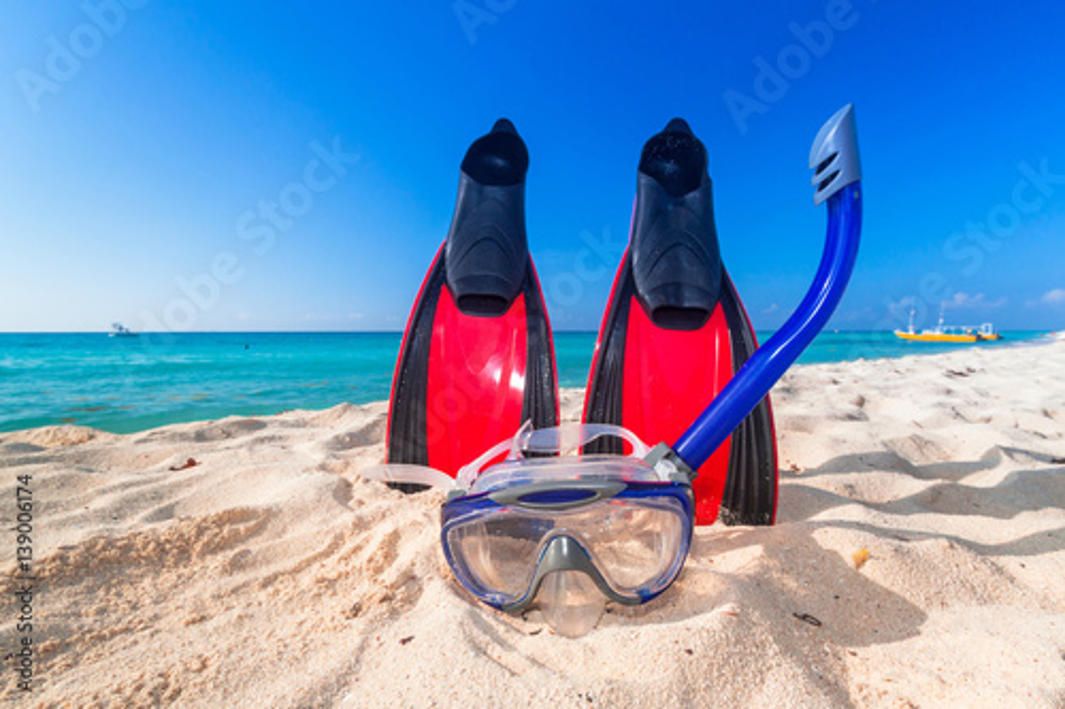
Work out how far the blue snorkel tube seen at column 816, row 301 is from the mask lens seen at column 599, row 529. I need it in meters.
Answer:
0.241
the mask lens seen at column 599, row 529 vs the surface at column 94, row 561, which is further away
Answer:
surface at column 94, row 561
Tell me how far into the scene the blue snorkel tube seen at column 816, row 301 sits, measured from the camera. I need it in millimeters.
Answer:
395
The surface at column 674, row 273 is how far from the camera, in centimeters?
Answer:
56.9
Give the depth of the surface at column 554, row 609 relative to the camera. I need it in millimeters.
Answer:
355
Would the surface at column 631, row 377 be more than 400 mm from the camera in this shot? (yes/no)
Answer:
yes
